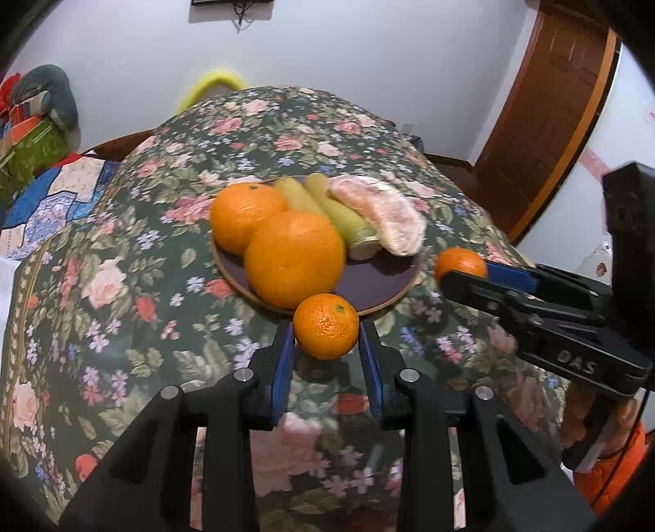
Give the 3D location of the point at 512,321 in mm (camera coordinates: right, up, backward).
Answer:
(87, -27, -93)

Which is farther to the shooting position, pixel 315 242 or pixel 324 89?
pixel 324 89

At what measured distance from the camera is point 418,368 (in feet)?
0.538

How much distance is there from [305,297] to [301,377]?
0.176 ft

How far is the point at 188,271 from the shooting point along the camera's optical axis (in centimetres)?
17.8

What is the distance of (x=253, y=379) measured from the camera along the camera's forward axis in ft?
0.245

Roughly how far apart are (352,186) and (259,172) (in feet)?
0.531

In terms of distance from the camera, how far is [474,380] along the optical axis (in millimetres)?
161

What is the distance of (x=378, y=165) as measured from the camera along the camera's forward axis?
37.8 centimetres

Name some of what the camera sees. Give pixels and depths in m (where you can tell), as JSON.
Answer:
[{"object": "wooden door", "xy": [549, 106]}, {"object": "dark purple plate", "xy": [385, 280], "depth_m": 0.208}, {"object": "small mandarin", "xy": [326, 326], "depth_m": 0.110}]

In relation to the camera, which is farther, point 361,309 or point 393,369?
point 361,309

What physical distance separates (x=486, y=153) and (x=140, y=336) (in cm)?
244.8

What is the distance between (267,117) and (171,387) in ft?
1.549

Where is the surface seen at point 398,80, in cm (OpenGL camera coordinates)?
(44.7, 116.0, -123.6)

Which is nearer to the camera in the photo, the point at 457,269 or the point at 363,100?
the point at 457,269

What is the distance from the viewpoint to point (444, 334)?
0.187 meters

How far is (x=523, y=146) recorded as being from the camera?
1.366 m

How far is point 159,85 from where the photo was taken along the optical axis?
0.815 m
